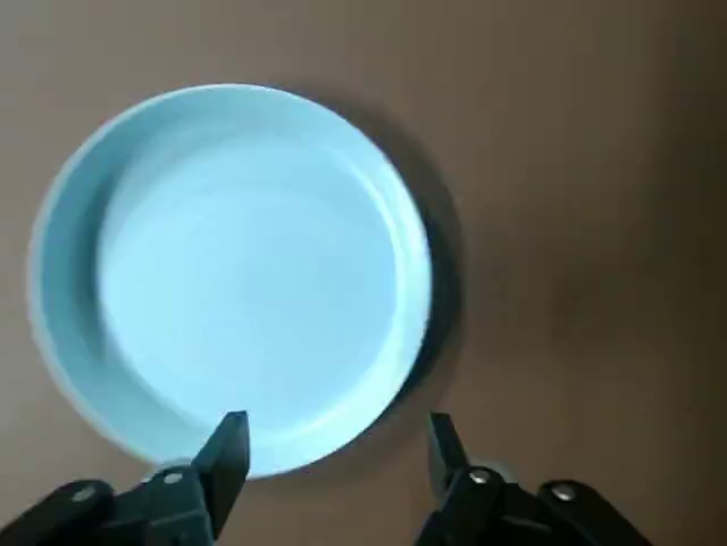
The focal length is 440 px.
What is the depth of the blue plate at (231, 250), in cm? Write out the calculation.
True size ≈ 18.5 cm
Edge pixels: (31, 250), (429, 305)
Size in the image = √((429 − 31)² + (305 − 250)²) = 402 px
Distance from the camera = focal length × true size / size in the image = 440 × 18.5 / 402 = 20.2 cm
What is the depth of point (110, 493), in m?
0.10
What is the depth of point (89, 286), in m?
0.21
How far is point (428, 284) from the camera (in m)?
0.21
